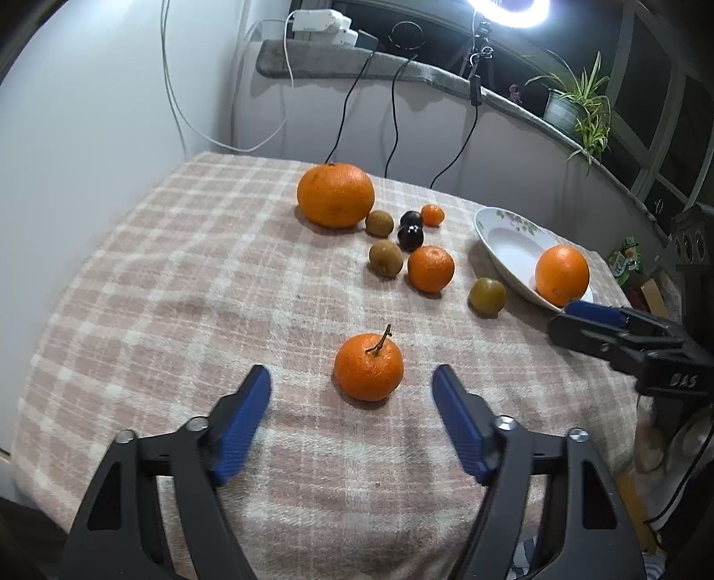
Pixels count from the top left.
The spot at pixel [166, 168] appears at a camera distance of 276 millimetres.
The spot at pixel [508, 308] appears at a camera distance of 232 millimetres.
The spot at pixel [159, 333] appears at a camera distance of 143 millimetres.
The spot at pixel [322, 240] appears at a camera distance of 239 millimetres.
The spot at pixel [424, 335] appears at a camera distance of 188 millimetres.
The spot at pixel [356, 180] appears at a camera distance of 232 millimetres.
